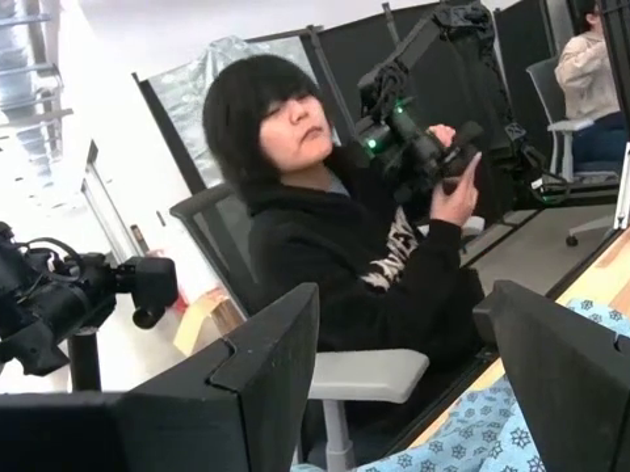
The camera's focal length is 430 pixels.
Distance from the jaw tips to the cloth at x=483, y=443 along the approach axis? 12 centimeters forward.
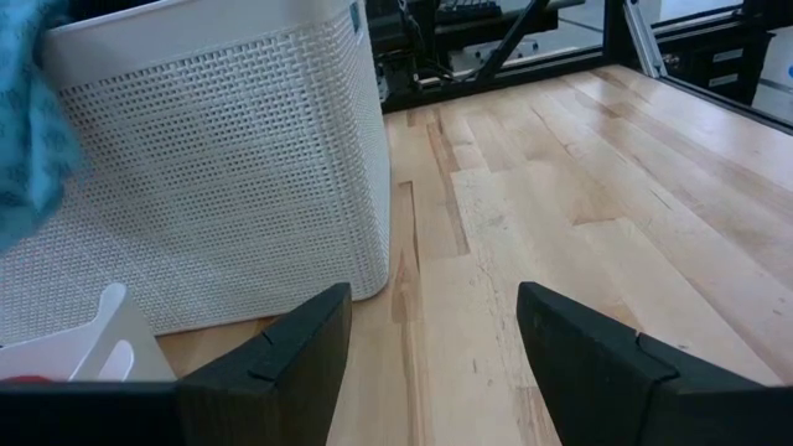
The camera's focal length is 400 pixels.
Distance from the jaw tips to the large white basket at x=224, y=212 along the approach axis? 16 centimeters forward.
